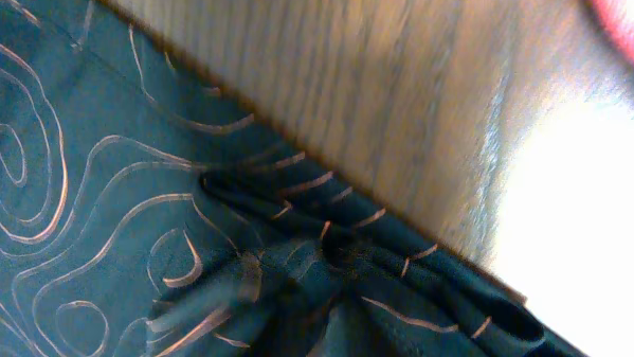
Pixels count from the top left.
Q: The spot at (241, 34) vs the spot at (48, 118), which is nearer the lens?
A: The spot at (241, 34)
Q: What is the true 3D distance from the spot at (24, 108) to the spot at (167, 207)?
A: 7.2 centimeters
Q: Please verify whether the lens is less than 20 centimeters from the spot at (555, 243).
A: Yes
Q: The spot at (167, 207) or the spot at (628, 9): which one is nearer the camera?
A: The spot at (628, 9)
